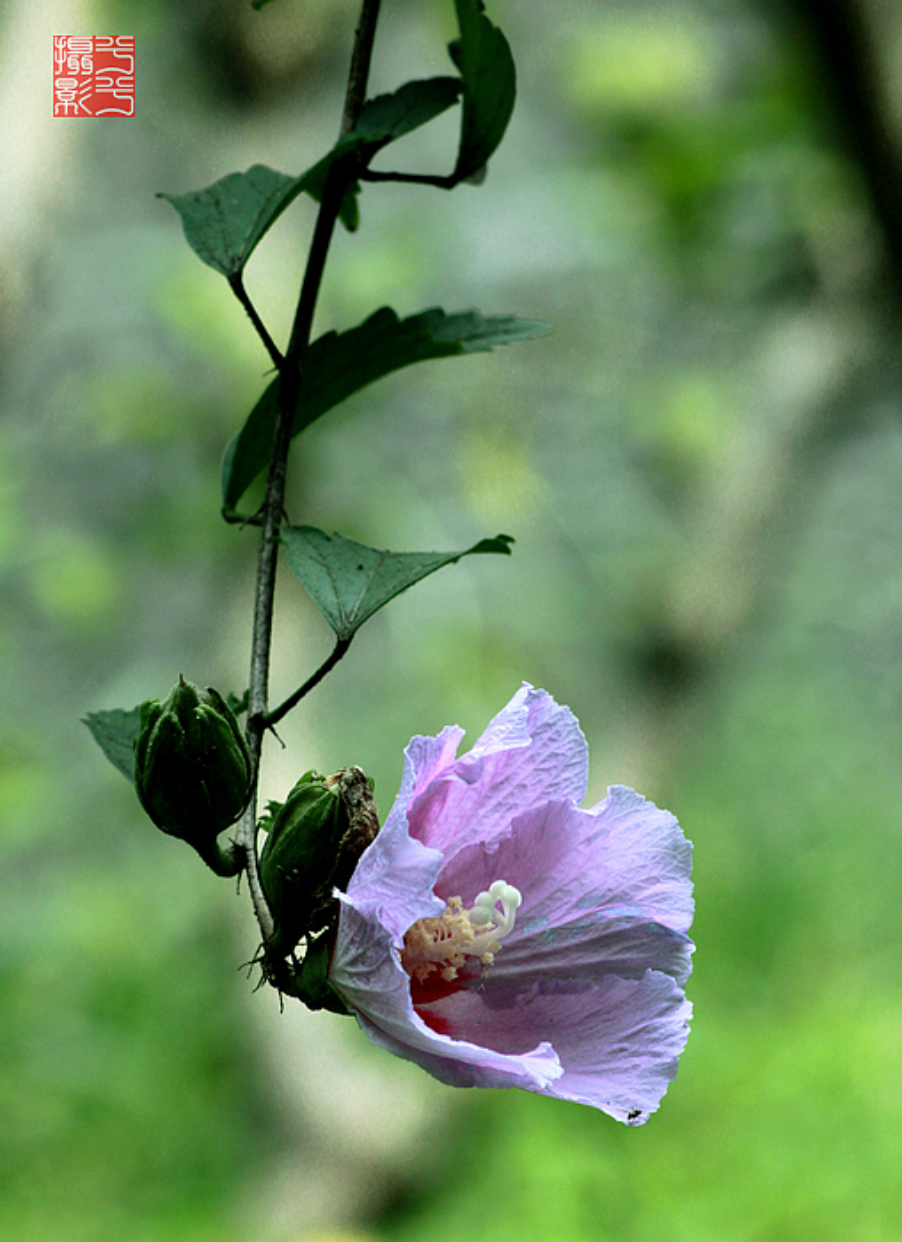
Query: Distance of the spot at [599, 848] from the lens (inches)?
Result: 10.7 inches from the camera.
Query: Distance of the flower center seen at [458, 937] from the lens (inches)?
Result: 10.5 inches from the camera.
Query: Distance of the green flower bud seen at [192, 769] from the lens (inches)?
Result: 10.4 inches from the camera.
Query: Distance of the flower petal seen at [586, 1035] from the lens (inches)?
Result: 10.5 inches from the camera.
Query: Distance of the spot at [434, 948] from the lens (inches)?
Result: 10.5 inches from the camera.
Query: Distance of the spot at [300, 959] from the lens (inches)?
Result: 10.5 inches from the camera.
